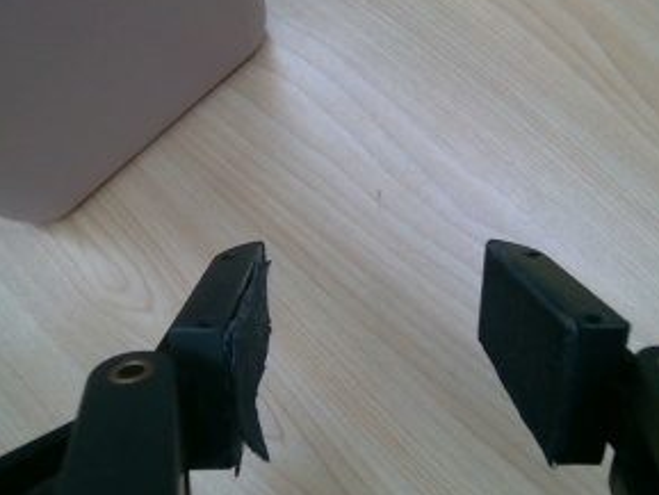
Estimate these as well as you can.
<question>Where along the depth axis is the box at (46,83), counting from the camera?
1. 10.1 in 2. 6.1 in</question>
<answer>2</answer>
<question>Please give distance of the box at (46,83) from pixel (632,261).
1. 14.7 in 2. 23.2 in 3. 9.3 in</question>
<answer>3</answer>
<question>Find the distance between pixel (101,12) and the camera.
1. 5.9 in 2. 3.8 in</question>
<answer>1</answer>
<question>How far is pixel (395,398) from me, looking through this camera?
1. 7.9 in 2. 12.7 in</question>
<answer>1</answer>
